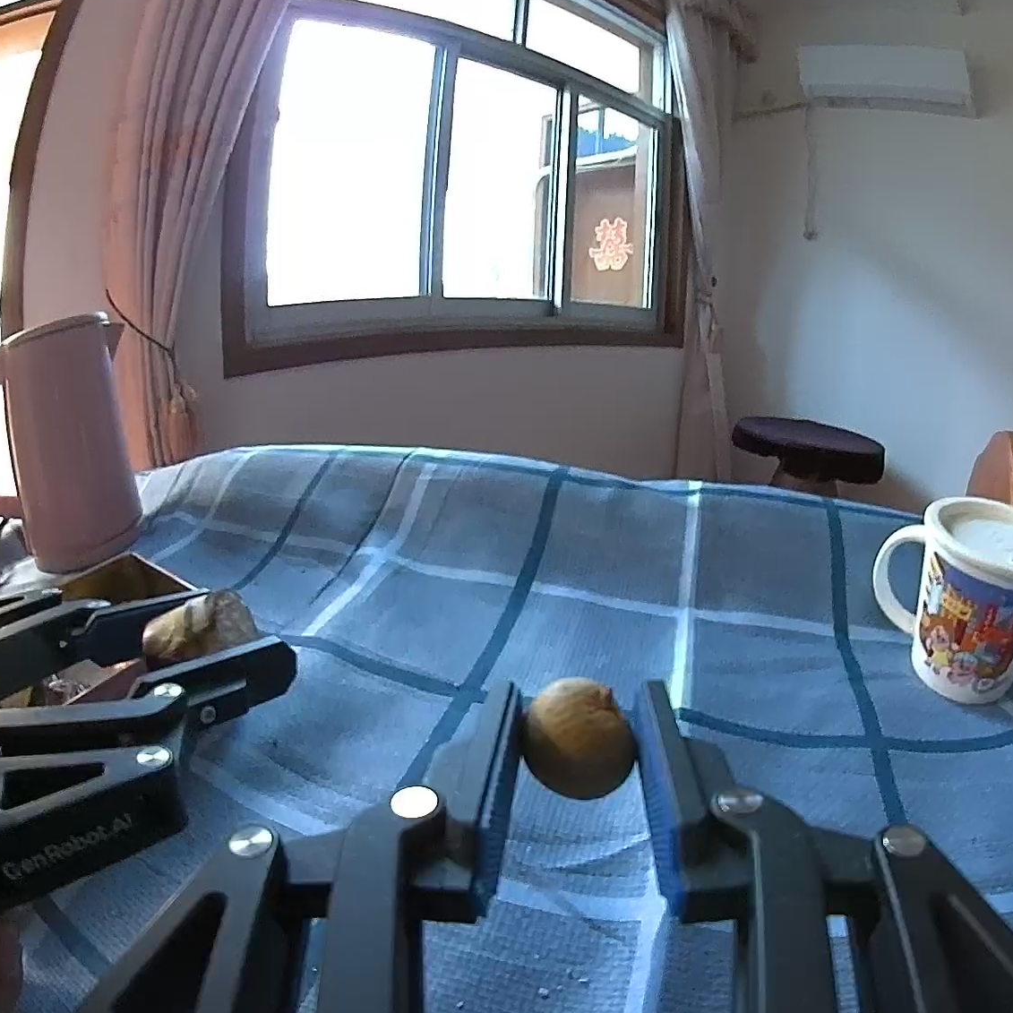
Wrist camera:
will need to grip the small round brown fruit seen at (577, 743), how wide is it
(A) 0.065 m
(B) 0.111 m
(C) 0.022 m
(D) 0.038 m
C
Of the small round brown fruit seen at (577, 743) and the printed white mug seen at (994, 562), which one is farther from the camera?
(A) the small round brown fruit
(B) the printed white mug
B
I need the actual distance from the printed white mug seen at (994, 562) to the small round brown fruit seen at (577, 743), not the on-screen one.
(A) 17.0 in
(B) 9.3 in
B
